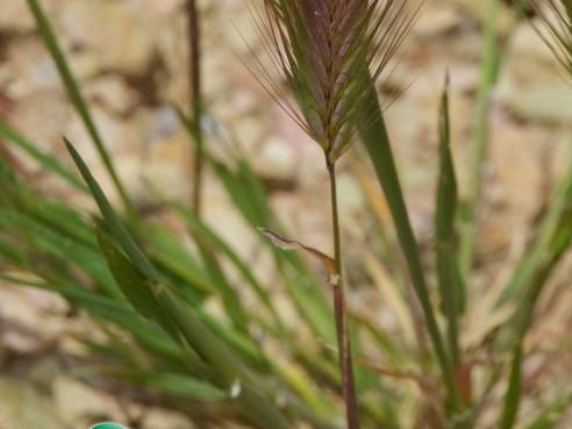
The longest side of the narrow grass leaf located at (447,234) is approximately 1.7in.
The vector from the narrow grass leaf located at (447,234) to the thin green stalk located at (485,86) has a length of 3.4in.
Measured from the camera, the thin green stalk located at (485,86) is 14.9in away.
